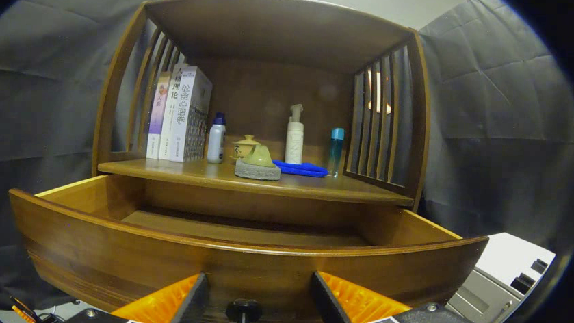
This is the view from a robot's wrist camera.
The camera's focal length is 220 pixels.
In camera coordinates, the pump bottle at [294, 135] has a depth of 568 mm.
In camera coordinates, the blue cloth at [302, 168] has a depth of 493 mm.
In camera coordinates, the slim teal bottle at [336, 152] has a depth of 577 mm.
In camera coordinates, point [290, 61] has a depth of 612 mm.
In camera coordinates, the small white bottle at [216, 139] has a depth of 504 mm.
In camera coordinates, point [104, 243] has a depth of 111 mm.
